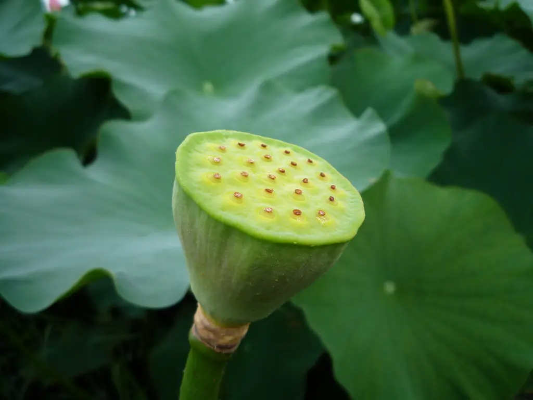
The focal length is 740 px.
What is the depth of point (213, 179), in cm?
36.9
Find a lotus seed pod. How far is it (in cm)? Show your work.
Position in the image: (257, 220)
Edge pixels: (243, 132), (270, 313)
Apparent size = √((270 − 243)² + (313 − 132)²) = 183 px
Actual size ≈ 9.2 cm
Depth = focal length × actual size ÷ apparent size = 740 × 9.2 ÷ 183 = 37.2 cm
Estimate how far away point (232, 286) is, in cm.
37.6
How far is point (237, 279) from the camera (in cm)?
36.9
